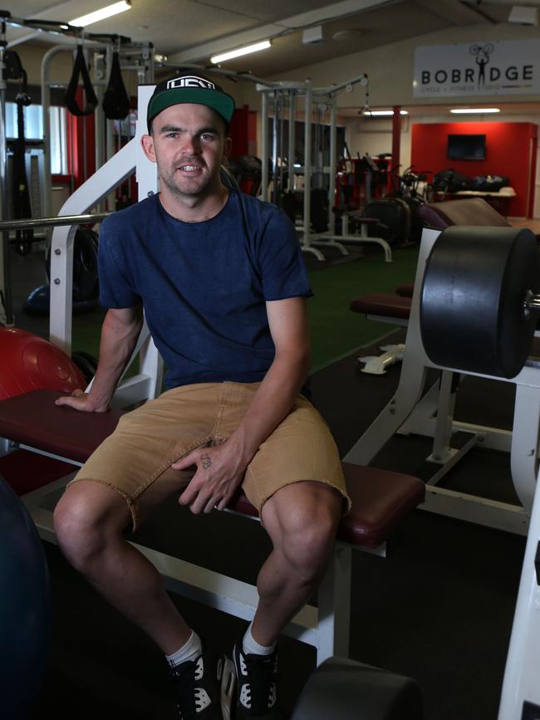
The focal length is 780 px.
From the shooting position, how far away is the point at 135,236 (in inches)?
60.6

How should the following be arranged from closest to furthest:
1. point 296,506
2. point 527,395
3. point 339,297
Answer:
point 296,506 < point 527,395 < point 339,297

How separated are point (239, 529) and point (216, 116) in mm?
1133

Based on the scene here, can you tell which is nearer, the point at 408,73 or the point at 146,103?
the point at 146,103

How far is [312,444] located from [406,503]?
0.19 metres

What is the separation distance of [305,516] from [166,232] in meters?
0.64

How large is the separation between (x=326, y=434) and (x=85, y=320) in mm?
3587

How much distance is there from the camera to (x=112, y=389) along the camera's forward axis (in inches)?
68.7

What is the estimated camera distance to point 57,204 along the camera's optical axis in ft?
33.2

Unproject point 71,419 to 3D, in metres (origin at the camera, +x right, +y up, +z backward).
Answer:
(-0.43, -0.13, -1.71)

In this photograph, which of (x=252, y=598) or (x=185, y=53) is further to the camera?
(x=185, y=53)

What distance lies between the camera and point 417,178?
415 inches

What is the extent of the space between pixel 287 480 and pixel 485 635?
0.70m

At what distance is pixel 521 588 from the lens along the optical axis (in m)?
0.74

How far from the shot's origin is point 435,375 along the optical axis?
370cm

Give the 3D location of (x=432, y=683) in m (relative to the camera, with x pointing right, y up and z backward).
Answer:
(0.32, -0.63, -1.52)

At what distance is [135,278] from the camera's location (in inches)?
62.1

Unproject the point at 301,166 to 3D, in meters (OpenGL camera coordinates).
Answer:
(0.40, 2.44, -9.87)

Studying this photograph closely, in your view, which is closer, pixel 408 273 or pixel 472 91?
pixel 408 273

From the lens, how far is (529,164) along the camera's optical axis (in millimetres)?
14672

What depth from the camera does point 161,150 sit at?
4.91 ft

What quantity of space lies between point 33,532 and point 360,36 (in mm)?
11927

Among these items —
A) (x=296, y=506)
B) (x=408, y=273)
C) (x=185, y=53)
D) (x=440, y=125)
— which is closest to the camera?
(x=296, y=506)
